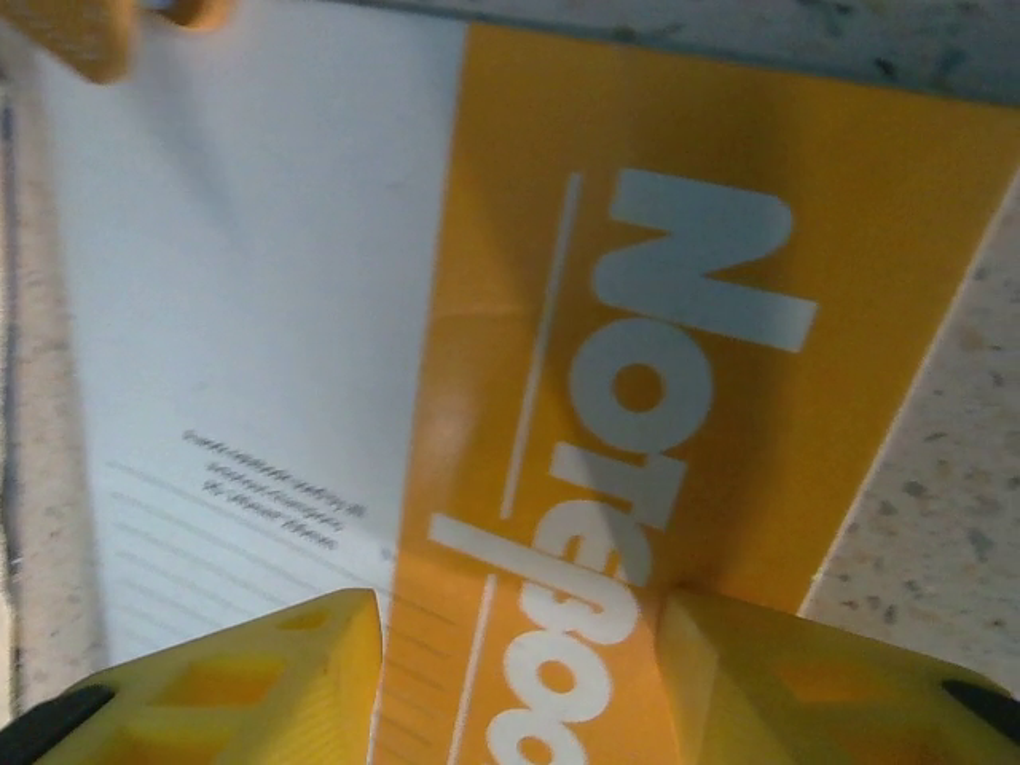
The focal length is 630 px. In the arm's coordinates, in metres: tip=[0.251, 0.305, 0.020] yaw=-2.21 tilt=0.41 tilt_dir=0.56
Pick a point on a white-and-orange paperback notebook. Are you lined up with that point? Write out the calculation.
White-and-orange paperback notebook: at (638, 319)
Going straight down, the gripper lands at: (536, 596)
Error right in the image ≈ 0.014 m
Error up in the image ≈ 0.045 m
Image right, in the arm's axes = (cos(yaw), sin(yaw)) = (cos(-2.21), sin(-2.21)) = (-0.597, -0.803)
Image up, in the arm's axes = (-sin(yaw), cos(yaw)) = (0.803, -0.597)
Move = error right · image right + error up · image up = 0.014 · (-0.597, -0.803) + 0.045 · (0.803, -0.597) = (0.028, -0.038) m
New position = tip + move = (0.251, 0.305) + (0.028, -0.038) = (0.279, 0.267) m
Distance to move = √(0.028² + (-0.038)²) = 0.047 m
Lined up (within 0.02 m)? 0.047 ≥ 0.02, so no
